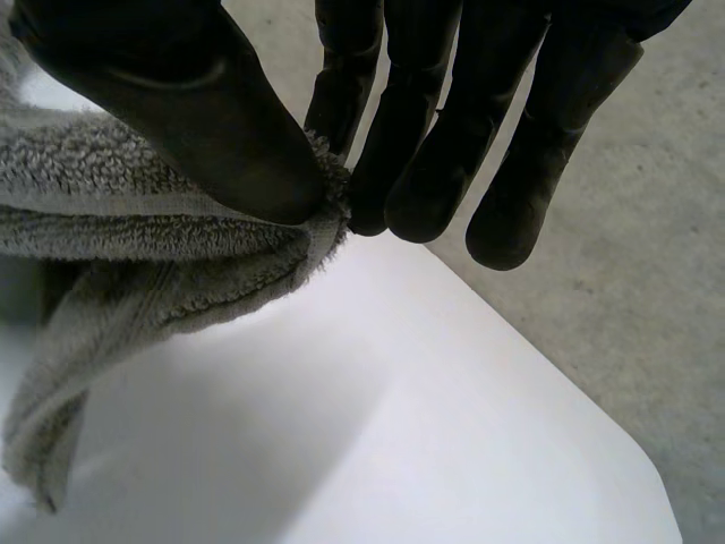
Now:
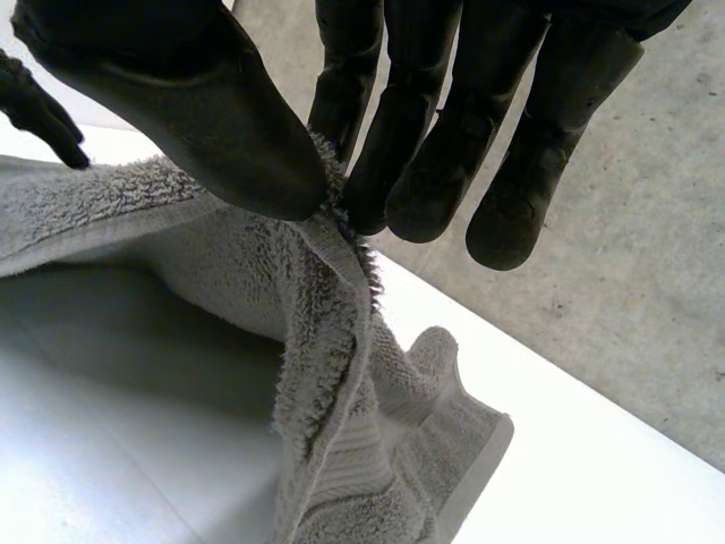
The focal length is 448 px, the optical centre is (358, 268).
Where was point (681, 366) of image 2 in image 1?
[547, 272]
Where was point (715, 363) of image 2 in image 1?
[575, 272]
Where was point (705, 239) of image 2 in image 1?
[594, 155]
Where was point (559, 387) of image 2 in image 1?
[437, 276]
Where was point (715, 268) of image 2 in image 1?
[596, 183]
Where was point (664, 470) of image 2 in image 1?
[508, 355]
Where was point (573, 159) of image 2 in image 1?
hidden
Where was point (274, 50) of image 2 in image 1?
out of view
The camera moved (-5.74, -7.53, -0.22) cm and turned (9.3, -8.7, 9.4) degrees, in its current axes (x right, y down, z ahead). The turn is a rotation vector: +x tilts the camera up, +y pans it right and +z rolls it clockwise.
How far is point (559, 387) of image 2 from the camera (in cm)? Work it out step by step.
Same point in image 1: (437, 276)
Lens distortion: small
With the camera's turn undone = (437, 276) rotated by (-9.3, 8.7, -9.4) degrees = (518, 332)
Disparity in y = 332 - 387 = -55 px
Pixels from centre = 332 - 268 = 64 px
Depth = (focal length · move down - pixels from centre · move ahead) / disparity = (448 · (-7.53) - 64 · (-0.22)) / (-55) = (-3373.44 - (-14.08)) / (-55) = -3359.36 / (-55) = 61.1 cm
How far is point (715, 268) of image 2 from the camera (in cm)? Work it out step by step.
Same point in image 1: (596, 183)
Lens distortion: small
With the camera's turn undone = (596, 183) rotated by (-9.3, 8.7, -9.4) degrees = (671, 206)
Disparity in y = 206 - 268 = -62 px
Pixels from centre = 206 - 268 = -62 px
Depth = (focal length · move down - pixels from centre · move ahead) / disparity = (448 · (-7.53) - (-62) · (-0.22)) / (-62) = (-3373.44 - 13.64) / (-62) = -3387.08 / (-62) = 54.6 cm
